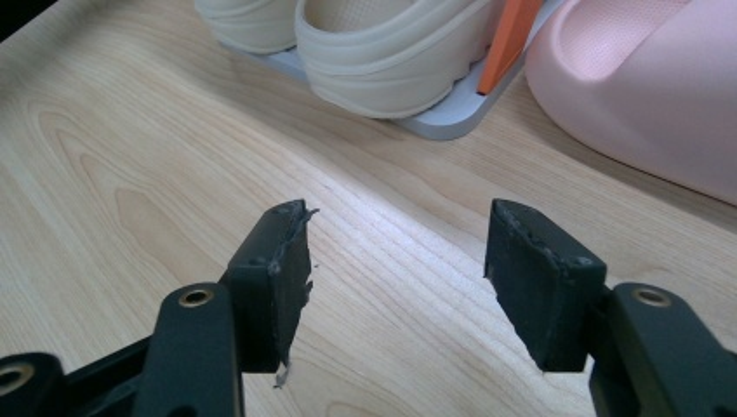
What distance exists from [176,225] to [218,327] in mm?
190

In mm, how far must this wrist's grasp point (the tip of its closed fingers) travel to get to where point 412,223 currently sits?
80

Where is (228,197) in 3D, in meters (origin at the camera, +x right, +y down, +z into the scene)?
(-0.084, -0.007, 0.229)

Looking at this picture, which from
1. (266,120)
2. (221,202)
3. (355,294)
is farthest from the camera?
(266,120)

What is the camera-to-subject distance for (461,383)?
0.152 metres

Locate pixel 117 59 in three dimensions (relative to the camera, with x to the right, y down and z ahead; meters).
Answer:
(-0.225, -0.133, 0.336)

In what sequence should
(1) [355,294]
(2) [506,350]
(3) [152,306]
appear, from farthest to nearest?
1. (3) [152,306]
2. (1) [355,294]
3. (2) [506,350]

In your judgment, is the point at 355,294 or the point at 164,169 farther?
the point at 164,169

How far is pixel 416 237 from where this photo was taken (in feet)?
0.615

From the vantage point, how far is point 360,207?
0.666 feet

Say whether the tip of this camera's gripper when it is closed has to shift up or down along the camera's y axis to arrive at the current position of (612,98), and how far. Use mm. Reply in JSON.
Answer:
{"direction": "up", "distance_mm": 53}

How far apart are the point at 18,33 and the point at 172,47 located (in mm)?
232

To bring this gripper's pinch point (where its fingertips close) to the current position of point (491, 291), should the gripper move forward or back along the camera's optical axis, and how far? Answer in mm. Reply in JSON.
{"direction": "forward", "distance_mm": 54}

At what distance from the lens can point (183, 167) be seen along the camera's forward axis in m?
0.250

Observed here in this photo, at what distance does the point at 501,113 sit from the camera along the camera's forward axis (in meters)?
0.211

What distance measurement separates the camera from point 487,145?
20.3cm

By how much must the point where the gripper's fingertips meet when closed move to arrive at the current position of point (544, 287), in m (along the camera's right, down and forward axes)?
(0.026, 0.009, -0.038)

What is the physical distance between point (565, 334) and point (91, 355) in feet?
0.753

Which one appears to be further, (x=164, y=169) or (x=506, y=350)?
(x=164, y=169)

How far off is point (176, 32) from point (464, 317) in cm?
34.1

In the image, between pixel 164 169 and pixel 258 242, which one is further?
pixel 164 169

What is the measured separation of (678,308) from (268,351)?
7.4 cm

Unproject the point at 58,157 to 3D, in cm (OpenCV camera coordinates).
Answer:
(-23.7, -3.9, 28.8)

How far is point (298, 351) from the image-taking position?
173mm

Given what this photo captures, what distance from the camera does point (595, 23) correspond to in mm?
185

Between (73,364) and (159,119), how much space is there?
170 mm

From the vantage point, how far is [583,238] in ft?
0.551
